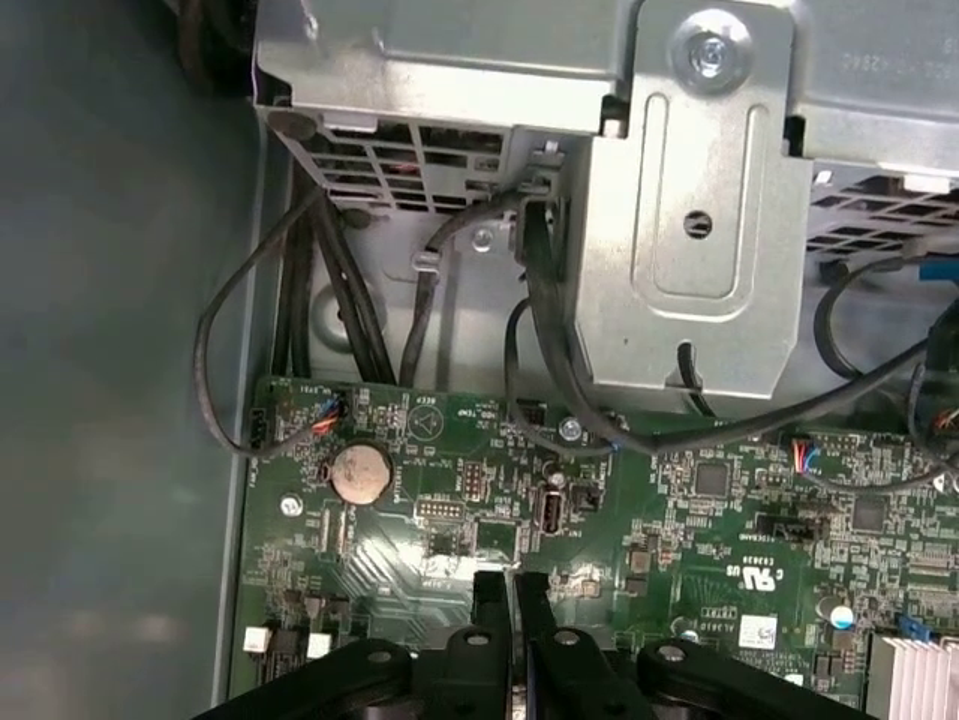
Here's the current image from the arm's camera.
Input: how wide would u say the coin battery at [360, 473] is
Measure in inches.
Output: 0.9 in
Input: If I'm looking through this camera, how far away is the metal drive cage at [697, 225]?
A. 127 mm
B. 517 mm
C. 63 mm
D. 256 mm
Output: A
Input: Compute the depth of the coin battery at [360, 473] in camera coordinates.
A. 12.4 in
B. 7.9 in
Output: B
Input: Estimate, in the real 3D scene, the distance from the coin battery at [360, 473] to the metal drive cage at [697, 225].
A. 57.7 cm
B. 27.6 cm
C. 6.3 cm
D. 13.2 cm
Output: D
